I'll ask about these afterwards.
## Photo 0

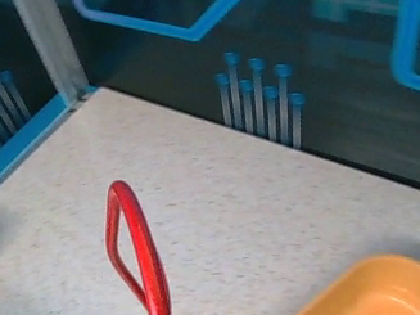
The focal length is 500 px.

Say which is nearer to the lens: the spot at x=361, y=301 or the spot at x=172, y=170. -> The spot at x=361, y=301
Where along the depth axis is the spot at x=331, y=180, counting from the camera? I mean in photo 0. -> 66cm
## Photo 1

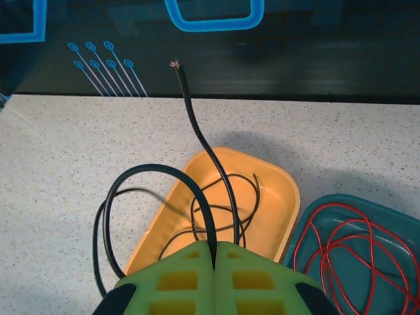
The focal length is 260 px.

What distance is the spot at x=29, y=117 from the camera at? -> 58cm
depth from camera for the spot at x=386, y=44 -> 34cm
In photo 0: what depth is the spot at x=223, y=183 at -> 69cm
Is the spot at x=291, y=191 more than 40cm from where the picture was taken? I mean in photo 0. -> Yes
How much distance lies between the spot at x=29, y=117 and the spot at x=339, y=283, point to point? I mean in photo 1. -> 68cm
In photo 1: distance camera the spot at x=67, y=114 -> 56cm
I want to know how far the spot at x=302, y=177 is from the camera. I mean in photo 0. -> 67cm
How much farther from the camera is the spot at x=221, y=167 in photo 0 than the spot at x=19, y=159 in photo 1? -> 18cm
